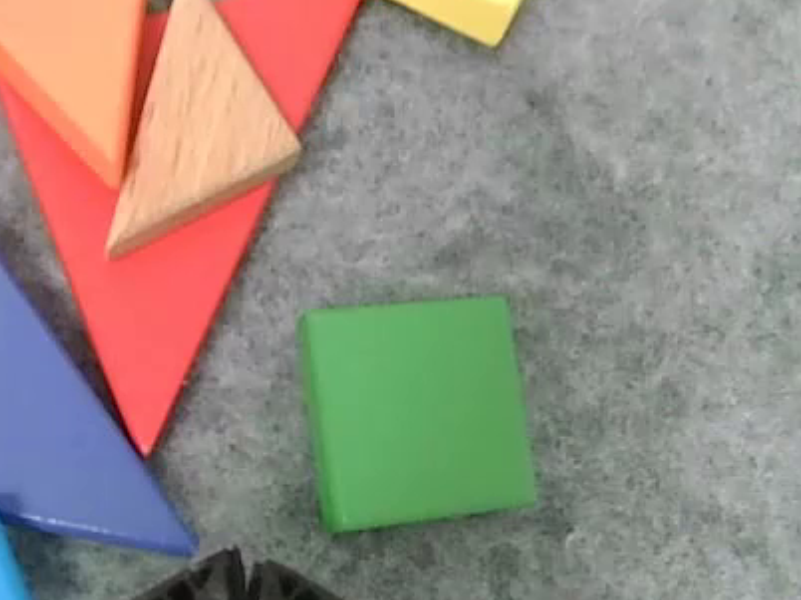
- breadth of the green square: 35 mm
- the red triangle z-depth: 140 mm
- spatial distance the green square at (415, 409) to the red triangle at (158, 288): 44 mm
